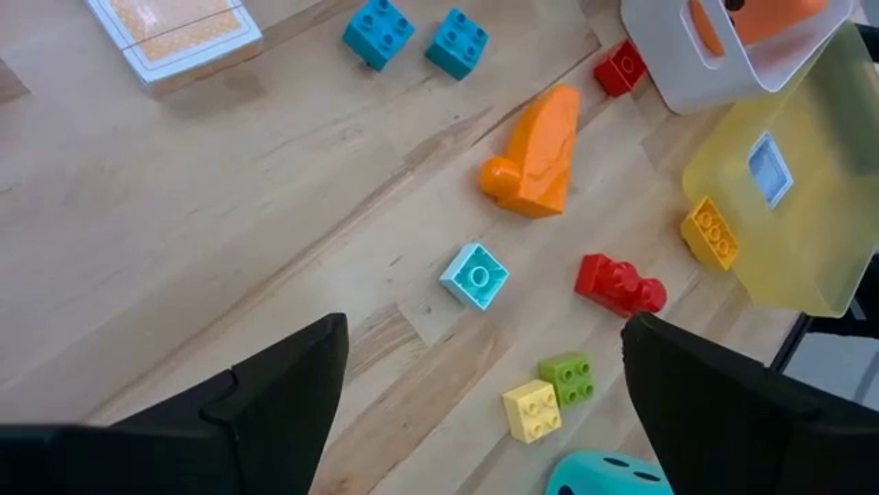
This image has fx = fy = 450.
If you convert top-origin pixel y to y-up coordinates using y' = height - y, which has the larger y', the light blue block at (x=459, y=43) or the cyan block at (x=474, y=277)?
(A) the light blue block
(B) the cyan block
(A) the light blue block
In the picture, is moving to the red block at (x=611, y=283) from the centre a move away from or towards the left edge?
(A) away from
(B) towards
(A) away from
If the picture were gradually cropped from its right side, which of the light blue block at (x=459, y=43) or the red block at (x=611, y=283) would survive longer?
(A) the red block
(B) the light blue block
(B) the light blue block
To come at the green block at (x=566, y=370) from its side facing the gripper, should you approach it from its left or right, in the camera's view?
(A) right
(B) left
(B) left
